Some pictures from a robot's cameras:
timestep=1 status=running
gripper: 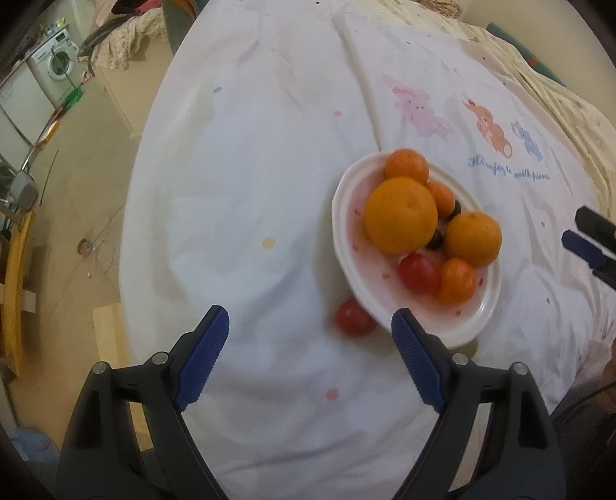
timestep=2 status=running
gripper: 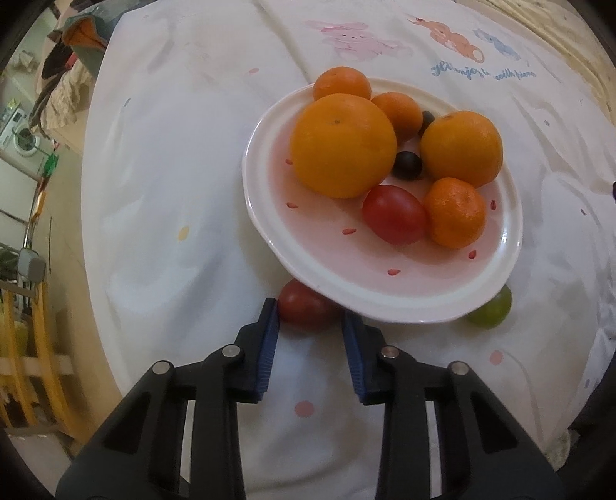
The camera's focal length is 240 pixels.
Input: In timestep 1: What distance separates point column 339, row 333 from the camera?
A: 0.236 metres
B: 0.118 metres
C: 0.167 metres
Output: C: 0.167 metres
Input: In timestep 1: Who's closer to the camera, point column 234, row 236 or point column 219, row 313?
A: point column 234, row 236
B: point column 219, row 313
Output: B: point column 219, row 313
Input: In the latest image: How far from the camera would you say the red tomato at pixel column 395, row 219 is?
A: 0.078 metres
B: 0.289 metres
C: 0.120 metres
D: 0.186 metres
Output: C: 0.120 metres
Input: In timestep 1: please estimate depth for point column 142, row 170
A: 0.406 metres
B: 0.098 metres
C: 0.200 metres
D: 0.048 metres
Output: C: 0.200 metres
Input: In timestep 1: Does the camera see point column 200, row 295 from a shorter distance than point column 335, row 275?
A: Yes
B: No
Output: A: Yes
